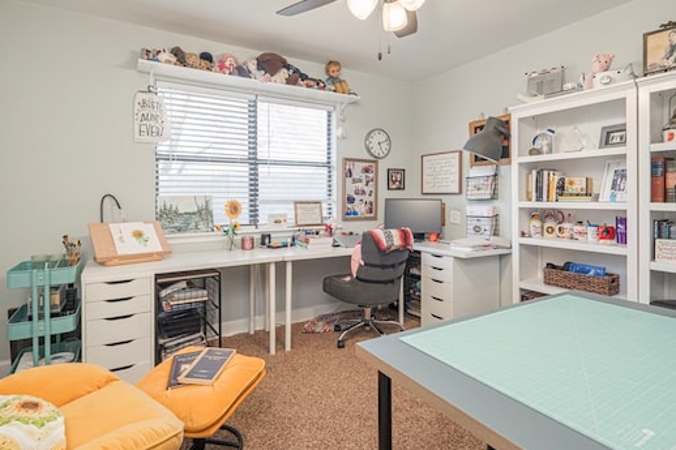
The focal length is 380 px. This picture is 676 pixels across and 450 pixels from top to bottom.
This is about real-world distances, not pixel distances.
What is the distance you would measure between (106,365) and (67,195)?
4.06 ft

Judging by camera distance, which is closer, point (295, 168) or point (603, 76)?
point (603, 76)

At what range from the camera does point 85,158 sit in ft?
8.93

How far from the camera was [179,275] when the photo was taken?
2.57 metres

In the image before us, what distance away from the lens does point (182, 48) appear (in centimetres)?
295

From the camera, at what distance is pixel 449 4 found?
2.39 m

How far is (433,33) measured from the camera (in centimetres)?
283

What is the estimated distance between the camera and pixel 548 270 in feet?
9.13

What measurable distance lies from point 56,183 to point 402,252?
250 centimetres

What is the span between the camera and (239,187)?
3342 millimetres

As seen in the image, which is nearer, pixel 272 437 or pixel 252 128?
pixel 272 437

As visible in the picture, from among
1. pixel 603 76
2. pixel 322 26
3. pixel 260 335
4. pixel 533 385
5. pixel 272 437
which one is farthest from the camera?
pixel 260 335

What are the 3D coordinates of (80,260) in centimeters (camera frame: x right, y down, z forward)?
(-172, 23, 260)

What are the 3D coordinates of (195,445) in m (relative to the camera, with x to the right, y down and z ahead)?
(-0.65, 1.00, 1.81)

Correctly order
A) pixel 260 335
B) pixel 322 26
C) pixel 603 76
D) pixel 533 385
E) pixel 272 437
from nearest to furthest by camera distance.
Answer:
pixel 533 385, pixel 272 437, pixel 603 76, pixel 322 26, pixel 260 335

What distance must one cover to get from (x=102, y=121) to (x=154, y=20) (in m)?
0.83

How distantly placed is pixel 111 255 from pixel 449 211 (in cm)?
289

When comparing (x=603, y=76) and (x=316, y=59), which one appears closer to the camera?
(x=603, y=76)

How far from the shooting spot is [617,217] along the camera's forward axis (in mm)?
2465

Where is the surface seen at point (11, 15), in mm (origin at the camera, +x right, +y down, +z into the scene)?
(-2120, -1369, 2448)

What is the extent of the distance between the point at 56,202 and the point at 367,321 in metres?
2.43

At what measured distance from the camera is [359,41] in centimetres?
300

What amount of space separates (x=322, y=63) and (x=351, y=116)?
1.91 feet
